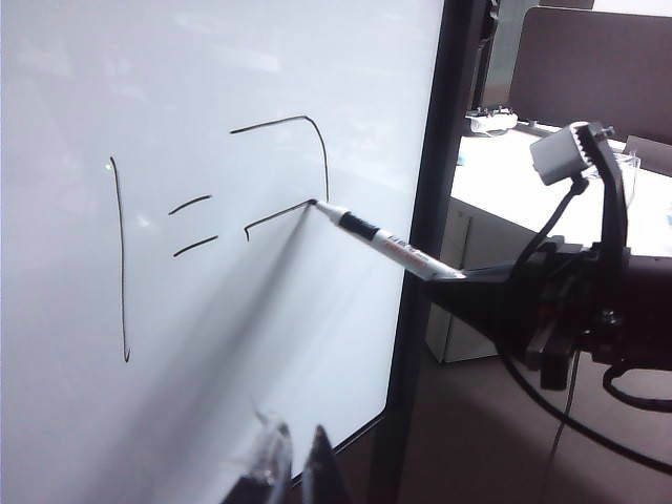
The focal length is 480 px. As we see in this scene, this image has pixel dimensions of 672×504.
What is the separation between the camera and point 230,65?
0.269 metres

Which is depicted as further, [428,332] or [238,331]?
[428,332]

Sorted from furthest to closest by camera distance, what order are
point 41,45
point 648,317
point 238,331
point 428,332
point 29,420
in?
1. point 428,332
2. point 238,331
3. point 29,420
4. point 648,317
5. point 41,45

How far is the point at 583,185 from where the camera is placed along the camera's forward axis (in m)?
0.240

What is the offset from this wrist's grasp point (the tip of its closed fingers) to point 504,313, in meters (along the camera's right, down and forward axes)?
(0.100, -0.004, 0.177)

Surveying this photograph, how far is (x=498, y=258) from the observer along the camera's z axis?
1459mm

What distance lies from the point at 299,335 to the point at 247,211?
0.136 meters

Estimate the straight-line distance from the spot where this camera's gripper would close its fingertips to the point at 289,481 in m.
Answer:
0.430

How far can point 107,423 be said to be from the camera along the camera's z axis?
0.303m

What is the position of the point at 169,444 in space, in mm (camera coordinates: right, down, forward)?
(-127, 139, 347)

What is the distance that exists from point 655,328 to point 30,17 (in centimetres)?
31.1

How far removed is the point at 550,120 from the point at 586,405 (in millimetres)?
897

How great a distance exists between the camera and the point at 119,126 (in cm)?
23.9

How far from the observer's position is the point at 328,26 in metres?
0.305

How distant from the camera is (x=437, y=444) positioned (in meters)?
1.365

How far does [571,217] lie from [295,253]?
0.751m

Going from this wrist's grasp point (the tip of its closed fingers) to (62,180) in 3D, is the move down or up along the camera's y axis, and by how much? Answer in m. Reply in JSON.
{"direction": "up", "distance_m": 0.073}

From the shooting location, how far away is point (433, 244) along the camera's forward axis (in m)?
0.475

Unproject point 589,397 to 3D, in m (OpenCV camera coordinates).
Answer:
(0.784, 0.462, 1.537)

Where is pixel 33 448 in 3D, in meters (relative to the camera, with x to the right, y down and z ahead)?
(-0.179, 0.112, 0.273)

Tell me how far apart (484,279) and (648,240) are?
28.97 inches

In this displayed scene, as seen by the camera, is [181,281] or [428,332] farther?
[428,332]

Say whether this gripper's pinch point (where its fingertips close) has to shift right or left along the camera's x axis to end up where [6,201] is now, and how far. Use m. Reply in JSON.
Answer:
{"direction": "left", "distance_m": 0.144}

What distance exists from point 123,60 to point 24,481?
24.4cm

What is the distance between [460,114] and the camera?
41.5cm

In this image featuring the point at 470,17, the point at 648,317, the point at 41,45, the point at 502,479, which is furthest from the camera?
the point at 502,479

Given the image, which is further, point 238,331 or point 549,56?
point 549,56
